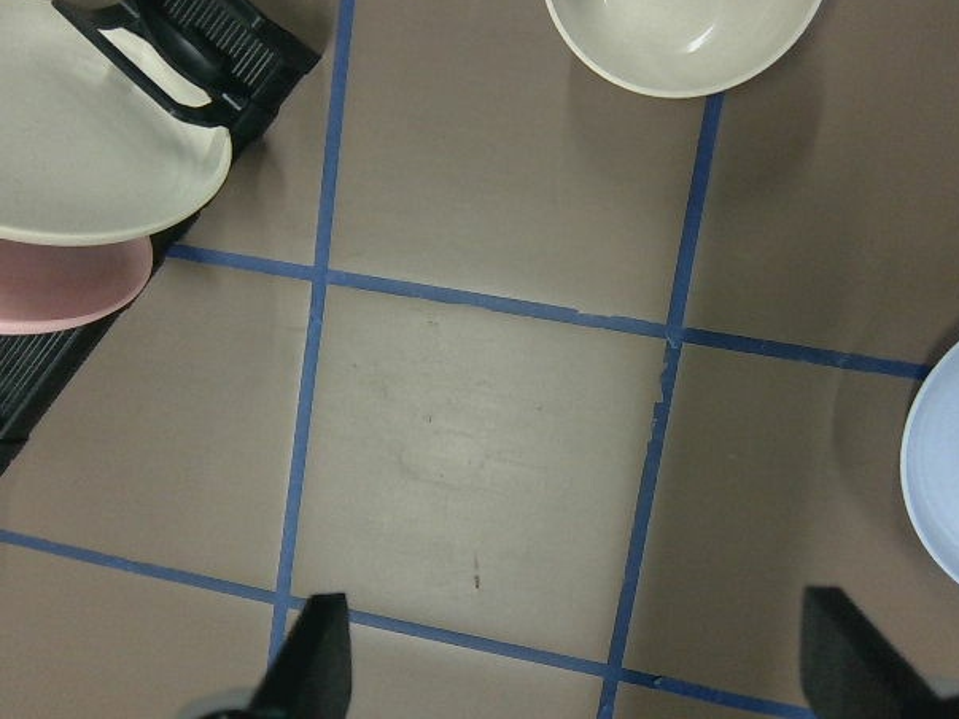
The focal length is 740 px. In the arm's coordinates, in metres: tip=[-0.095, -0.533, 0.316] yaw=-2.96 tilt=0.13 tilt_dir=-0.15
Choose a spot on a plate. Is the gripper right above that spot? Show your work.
Plate: at (100, 169)
Spot straight below the gripper: (599, 391)
Gap right in the picture ≈ -0.289 m
Gap up in the picture ≈ 0.143 m
Picture right, in the arm's axes = (cos(yaw), sin(yaw)) = (cos(-2.96), sin(-2.96)) = (-0.984, -0.181)
Picture up, in the arm's axes = (-sin(yaw), cos(yaw)) = (0.181, -0.984)
Move = gap right × picture right + gap up × picture up = -0.289 × (-0.984, -0.181) + 0.143 × (0.181, -0.984) = (0.310, -0.088) m
Target = tip + move = (-0.095, -0.533) + (0.310, -0.088) = (0.215, -0.621) m
Distance to move = √(0.310² + (-0.088)²) = 0.322 m
Lined up (within 0.02 m)? 0.322 ≥ 0.02, so no
